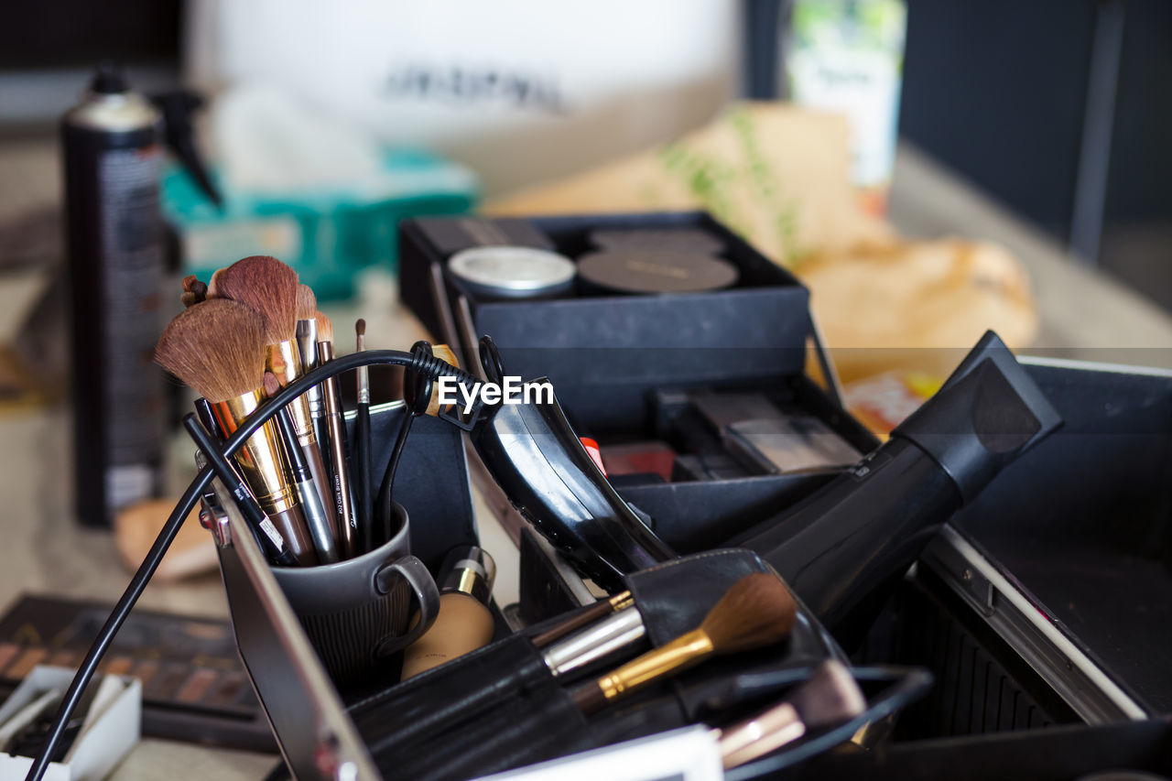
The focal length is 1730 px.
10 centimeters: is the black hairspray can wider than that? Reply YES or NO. NO
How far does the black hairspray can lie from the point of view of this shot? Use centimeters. 110 centimeters
